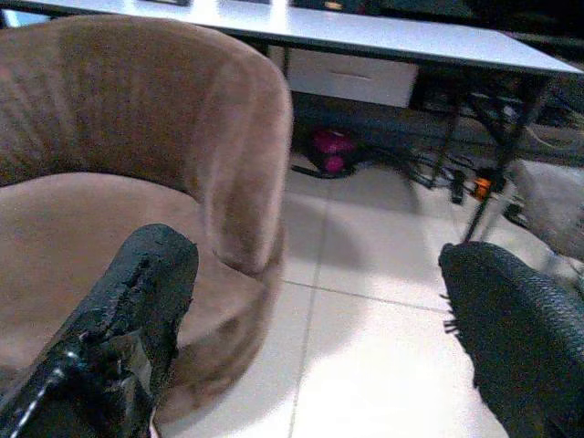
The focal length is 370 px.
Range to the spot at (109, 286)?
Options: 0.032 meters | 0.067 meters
0.067 meters
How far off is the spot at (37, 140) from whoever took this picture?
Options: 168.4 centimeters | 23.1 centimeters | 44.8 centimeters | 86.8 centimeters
86.8 centimeters
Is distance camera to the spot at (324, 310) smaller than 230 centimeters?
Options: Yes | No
Yes
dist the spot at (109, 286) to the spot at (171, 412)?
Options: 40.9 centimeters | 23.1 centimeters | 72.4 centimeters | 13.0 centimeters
72.4 centimeters
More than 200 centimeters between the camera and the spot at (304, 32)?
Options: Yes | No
No
